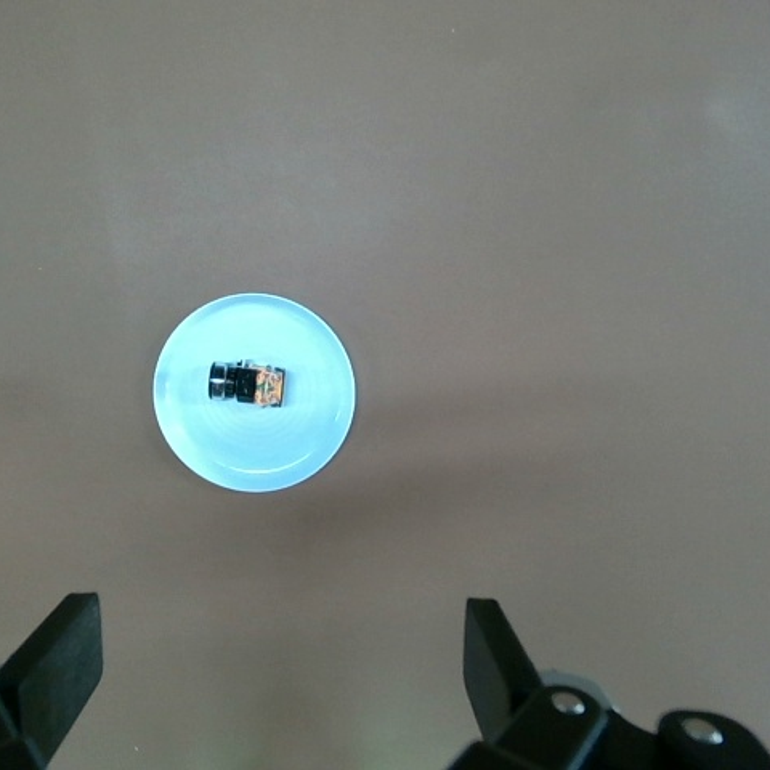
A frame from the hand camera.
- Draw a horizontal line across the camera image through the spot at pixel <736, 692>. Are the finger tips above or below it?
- above
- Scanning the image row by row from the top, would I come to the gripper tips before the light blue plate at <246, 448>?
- no
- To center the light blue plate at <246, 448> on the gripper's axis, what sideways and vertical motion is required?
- 64 mm to the left, 47 mm down
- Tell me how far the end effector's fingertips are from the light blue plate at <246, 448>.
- 431 mm
